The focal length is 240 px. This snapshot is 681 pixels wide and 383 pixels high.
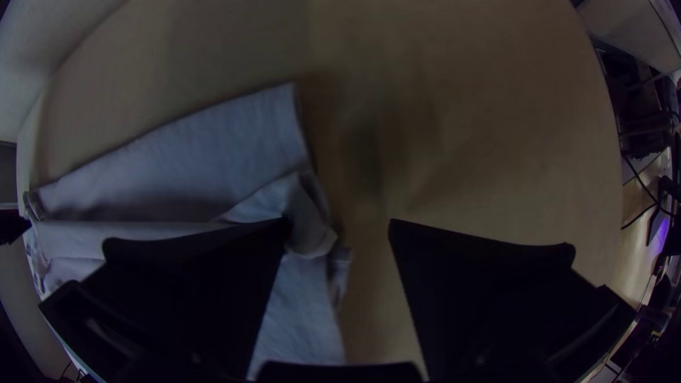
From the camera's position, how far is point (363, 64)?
12.7 centimetres

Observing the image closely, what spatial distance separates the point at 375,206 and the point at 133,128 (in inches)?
7.05

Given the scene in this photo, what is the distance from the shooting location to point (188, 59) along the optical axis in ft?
0.43

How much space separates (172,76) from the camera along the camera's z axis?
133mm

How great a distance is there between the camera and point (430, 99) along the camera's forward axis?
4.91 inches

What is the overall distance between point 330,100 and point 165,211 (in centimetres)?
12.2

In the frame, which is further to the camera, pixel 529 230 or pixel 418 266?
pixel 529 230

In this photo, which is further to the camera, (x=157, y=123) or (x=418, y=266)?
(x=157, y=123)

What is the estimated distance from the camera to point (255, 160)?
0.12 meters

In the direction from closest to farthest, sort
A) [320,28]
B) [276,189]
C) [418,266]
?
1. [418,266]
2. [276,189]
3. [320,28]

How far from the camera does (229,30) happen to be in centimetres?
13.2

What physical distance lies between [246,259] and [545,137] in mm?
183

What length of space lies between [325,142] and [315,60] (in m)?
0.05

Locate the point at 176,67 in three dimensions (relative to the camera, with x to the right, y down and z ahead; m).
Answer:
(-0.114, -0.066, 0.133)

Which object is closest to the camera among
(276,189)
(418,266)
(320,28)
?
(418,266)

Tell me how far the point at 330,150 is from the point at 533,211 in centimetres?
13.5

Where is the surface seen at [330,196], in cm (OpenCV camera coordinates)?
(-0.5, 1.8, 12.4)

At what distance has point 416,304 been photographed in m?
0.09

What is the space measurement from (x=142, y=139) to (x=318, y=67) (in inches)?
5.00

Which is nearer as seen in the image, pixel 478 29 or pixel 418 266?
pixel 418 266

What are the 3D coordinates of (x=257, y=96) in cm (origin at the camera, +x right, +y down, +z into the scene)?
(-4.1, -3.3, 11.6)

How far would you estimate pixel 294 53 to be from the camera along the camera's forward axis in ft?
0.42

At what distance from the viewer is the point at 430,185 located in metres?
0.12
